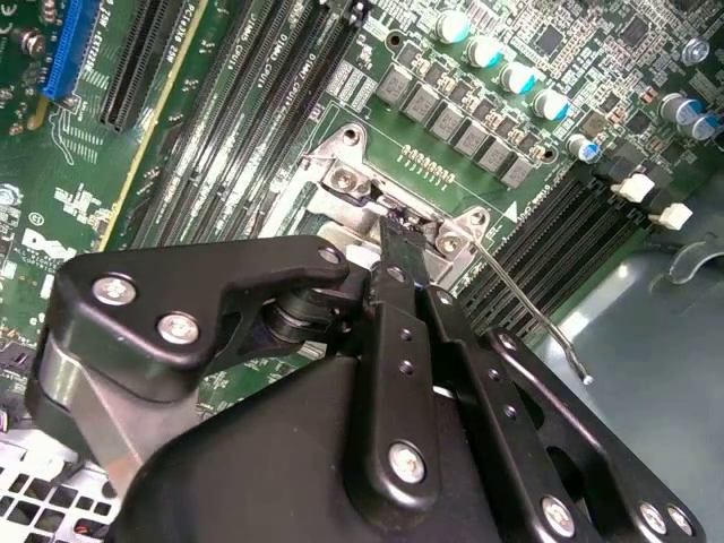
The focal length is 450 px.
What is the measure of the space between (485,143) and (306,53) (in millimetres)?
65

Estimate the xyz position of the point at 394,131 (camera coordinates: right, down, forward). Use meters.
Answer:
(0.011, -0.047, 0.151)

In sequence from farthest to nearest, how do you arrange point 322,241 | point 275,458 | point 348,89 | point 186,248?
point 348,89 → point 322,241 → point 186,248 → point 275,458

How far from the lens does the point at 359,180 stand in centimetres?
15.4

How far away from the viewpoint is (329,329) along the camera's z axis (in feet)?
0.374

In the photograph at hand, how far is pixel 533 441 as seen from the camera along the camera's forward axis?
80mm

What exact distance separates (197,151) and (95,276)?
0.296 ft

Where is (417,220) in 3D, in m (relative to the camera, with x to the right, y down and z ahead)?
(0.021, -0.018, 0.163)

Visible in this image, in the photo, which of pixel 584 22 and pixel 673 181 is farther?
pixel 673 181

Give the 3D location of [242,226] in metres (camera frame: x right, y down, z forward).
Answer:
(-0.044, -0.016, 0.165)

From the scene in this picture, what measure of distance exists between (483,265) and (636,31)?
91 millimetres

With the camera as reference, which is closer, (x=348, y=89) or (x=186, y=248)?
(x=186, y=248)

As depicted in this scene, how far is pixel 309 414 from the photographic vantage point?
0.073m

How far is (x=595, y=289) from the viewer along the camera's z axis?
0.611ft

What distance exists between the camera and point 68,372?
69mm

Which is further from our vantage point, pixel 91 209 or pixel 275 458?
pixel 91 209

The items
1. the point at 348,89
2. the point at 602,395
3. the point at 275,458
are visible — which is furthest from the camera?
the point at 602,395

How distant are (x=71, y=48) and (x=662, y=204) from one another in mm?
191

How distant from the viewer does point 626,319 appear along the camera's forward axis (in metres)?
0.173

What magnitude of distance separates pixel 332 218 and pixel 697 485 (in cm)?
13.8

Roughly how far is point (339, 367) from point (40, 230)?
0.144m

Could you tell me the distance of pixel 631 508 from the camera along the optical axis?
80 mm

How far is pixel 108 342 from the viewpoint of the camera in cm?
6.5
